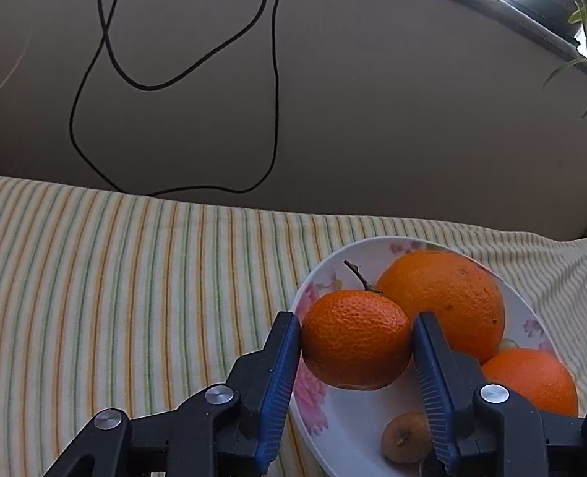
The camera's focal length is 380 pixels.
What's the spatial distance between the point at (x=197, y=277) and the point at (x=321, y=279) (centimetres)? 7.1 centimetres
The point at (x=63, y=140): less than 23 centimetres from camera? no
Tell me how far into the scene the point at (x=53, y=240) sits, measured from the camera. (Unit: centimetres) 19.3 centimetres
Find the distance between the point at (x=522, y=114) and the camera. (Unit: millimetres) 441 millimetres
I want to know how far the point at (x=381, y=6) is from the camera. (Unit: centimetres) 32.6 centimetres
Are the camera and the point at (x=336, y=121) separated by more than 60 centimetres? no
